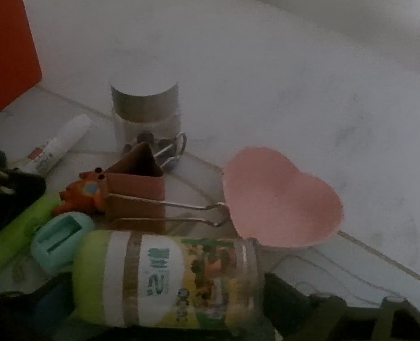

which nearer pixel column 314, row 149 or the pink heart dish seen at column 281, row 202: pink heart dish seen at column 281, row 202
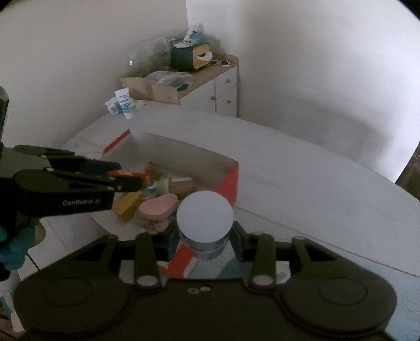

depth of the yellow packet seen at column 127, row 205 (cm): 37.1
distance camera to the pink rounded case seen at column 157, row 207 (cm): 34.6
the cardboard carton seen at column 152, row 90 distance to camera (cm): 73.0
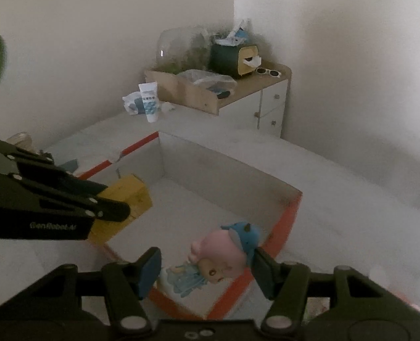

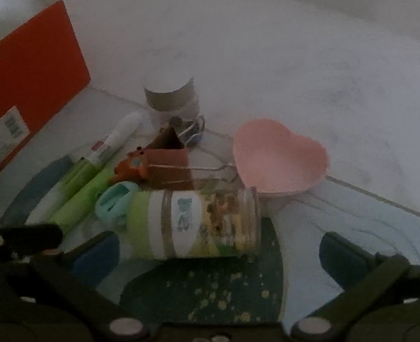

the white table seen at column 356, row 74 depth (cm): 31.4
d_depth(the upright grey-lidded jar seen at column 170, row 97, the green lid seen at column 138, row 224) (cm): 3.2
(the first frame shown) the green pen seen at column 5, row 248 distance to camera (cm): 16.1
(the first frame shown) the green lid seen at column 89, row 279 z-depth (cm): 12.0
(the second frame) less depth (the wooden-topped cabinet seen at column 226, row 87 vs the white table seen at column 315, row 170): white table
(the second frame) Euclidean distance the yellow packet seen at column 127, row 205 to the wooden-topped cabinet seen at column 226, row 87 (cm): 90.8
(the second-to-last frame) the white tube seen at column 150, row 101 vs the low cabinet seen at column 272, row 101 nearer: white tube
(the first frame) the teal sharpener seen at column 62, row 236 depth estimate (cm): 16.2
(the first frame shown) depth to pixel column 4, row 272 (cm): 16.0
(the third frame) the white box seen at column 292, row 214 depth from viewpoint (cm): 30.1
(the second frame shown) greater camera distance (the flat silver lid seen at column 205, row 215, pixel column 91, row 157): pixel column 91, row 157
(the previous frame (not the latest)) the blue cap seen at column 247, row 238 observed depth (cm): 13.4
